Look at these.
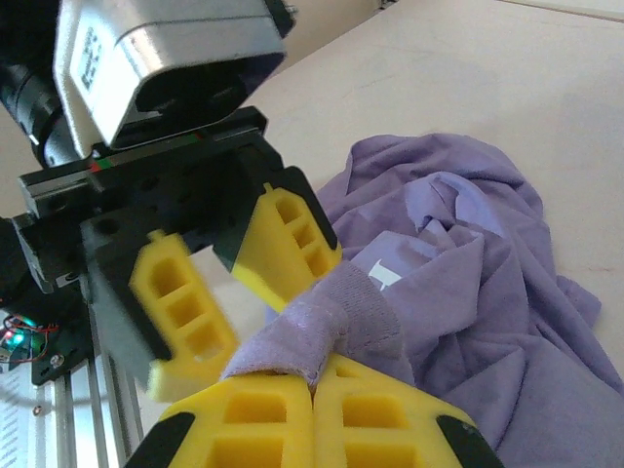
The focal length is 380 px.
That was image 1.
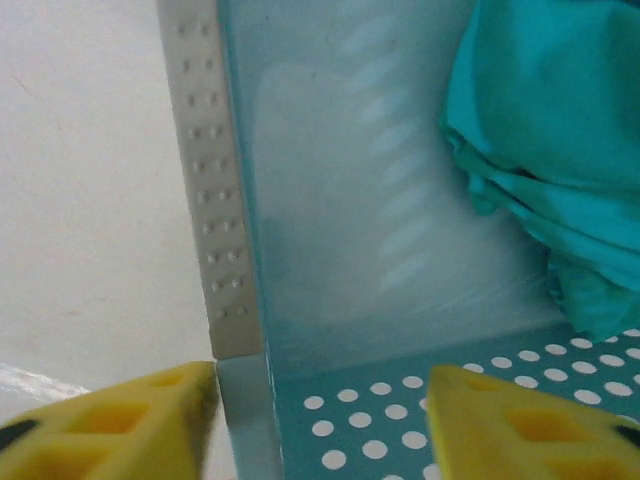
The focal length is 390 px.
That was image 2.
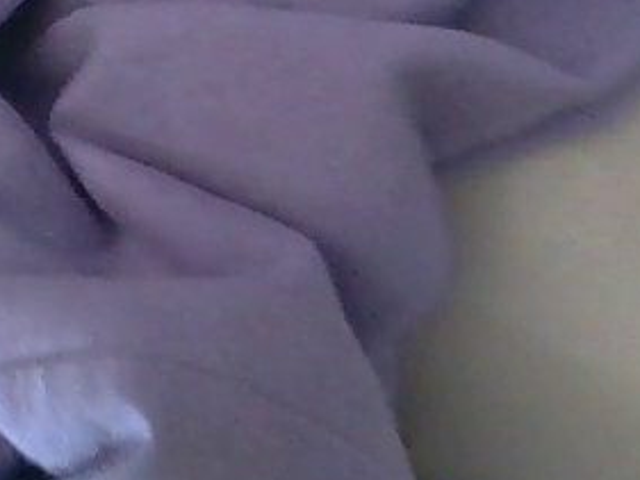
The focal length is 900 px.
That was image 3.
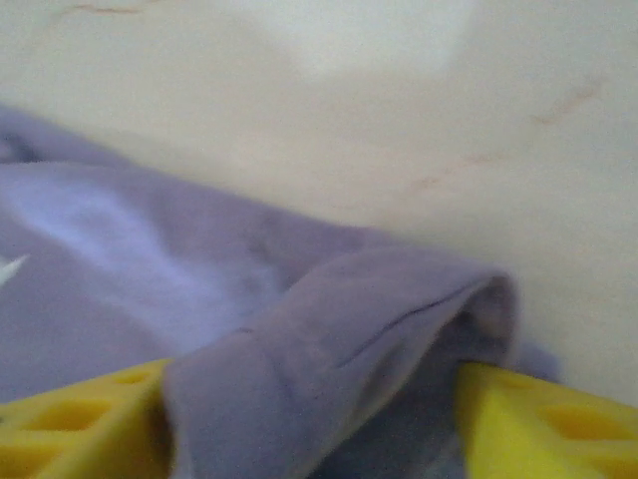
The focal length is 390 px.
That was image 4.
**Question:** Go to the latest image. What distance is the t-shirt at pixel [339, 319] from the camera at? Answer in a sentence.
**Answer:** The camera is 7.9 centimeters from the t-shirt at pixel [339, 319].

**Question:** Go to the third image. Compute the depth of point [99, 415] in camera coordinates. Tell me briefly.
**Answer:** Somewhere near 12.1 centimeters.

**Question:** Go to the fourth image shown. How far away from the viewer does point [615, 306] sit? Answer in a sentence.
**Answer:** The depth is 9.5 centimeters.

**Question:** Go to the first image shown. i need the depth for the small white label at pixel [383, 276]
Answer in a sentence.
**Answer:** I'd say 28.4 centimeters.

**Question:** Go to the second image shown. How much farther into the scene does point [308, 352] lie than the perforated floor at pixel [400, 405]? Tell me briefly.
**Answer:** by 2.7 centimeters

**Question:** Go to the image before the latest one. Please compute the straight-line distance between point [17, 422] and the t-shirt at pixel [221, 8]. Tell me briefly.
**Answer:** About 7.2 centimeters apart.

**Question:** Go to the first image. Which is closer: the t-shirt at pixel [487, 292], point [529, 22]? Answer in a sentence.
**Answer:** The nearer one is the t-shirt at pixel [487, 292].

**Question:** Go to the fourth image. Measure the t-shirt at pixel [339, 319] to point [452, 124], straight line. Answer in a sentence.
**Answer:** My estimate is 6.5 centimeters.

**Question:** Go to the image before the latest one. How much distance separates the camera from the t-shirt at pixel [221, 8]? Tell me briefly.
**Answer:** Maybe 14.2 centimeters.

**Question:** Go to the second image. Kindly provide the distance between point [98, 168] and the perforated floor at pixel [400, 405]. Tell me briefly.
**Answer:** Close to 15.1 centimeters.

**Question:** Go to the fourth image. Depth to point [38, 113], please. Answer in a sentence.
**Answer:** It's roughly 15.6 centimeters from the lens.

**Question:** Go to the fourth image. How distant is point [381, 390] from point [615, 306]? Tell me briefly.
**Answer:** Around 6.3 centimeters.

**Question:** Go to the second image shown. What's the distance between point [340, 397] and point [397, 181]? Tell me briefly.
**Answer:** About 9.8 centimeters apart.

